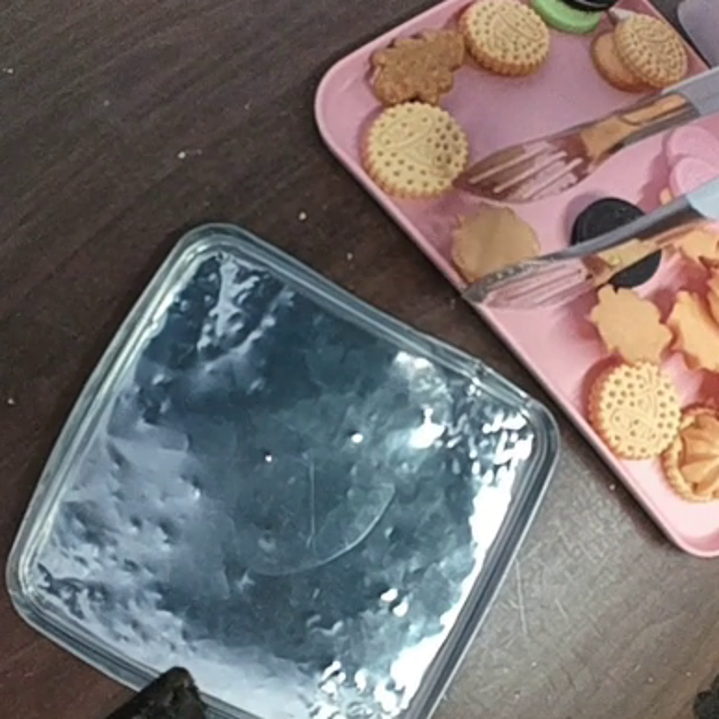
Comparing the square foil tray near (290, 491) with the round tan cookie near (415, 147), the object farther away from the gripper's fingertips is the round tan cookie.
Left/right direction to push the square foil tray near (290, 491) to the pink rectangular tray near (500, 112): right.
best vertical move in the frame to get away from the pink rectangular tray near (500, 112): down
